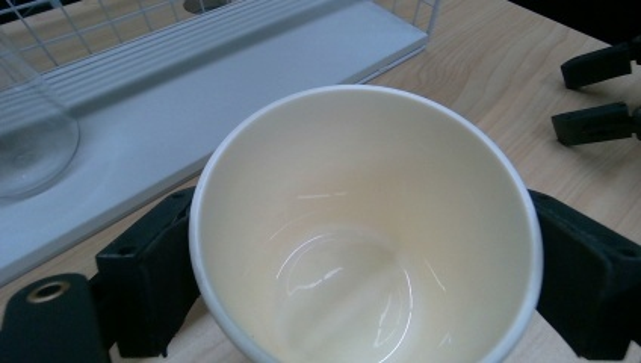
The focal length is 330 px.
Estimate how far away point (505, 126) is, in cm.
24.9
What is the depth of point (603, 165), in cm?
22.8
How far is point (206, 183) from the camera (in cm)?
7.7
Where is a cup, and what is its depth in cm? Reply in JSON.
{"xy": [363, 227], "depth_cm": 12.7}
